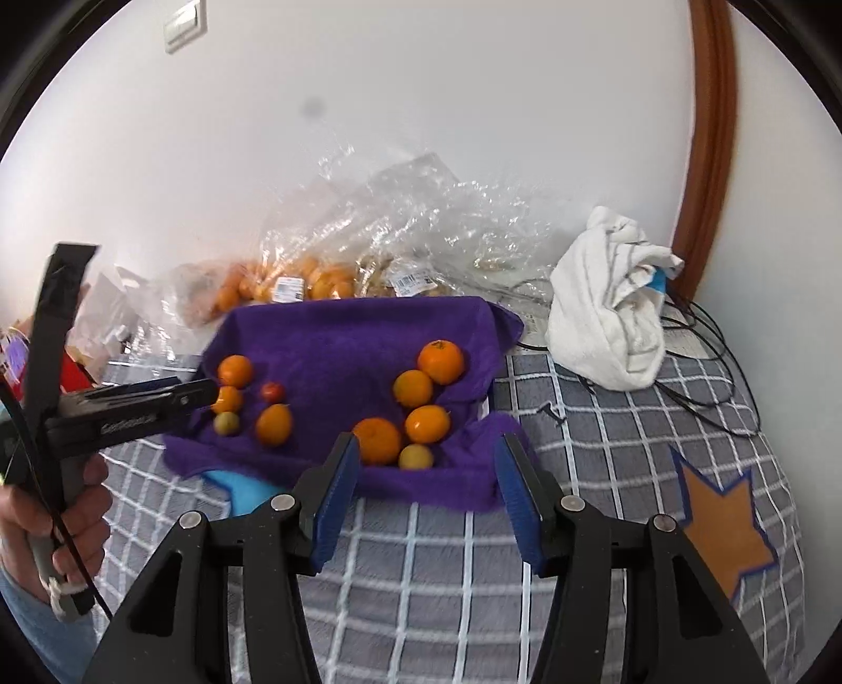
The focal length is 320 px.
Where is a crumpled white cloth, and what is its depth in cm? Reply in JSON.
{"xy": [610, 316], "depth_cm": 26.4}
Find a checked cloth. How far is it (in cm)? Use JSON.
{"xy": [604, 432], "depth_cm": 26.0}
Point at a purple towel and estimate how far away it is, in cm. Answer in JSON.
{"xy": [348, 337], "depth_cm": 36.9}
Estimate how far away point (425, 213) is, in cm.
39.5
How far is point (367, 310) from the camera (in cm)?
36.6
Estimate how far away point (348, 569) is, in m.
0.198
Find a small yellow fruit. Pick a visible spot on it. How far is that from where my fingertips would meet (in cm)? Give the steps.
Where the fingertips would meet: at (430, 447), depth ≈ 12.9 cm
Small yellow fruit: at (416, 456), depth ≈ 23.7 cm
Forward = object depth − fingertip depth = 23.7 − 12.9 = 10.8 cm
Right of the fingertips ≈ -1.0 cm
Down from the fingertips ≈ 3.8 cm
Distance = √(forward² + right² + down²) = √(10.8² + (-1.0)² + 3.8²) = 11.5 cm
